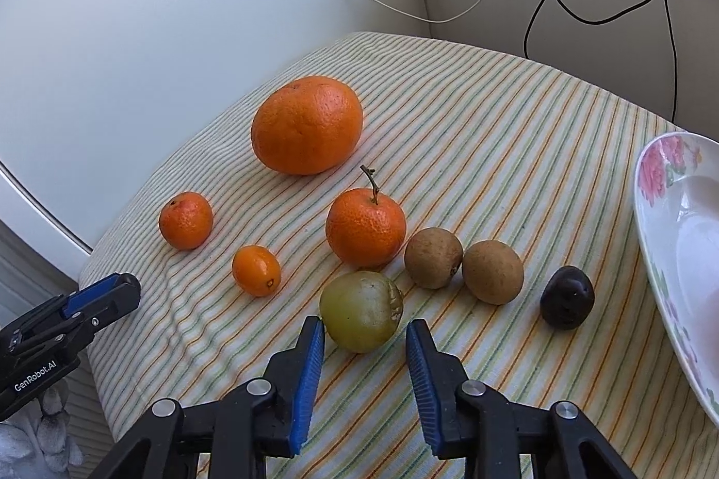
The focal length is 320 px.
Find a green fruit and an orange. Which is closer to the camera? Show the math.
Green fruit: pixel (360, 307), depth: about 11.3 cm
Orange: pixel (306, 127), depth: about 16.7 cm
Compare the depths: 11.3 < 16.7
Answer: green fruit
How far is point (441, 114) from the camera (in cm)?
20.6
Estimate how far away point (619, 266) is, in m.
0.12
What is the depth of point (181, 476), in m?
0.05
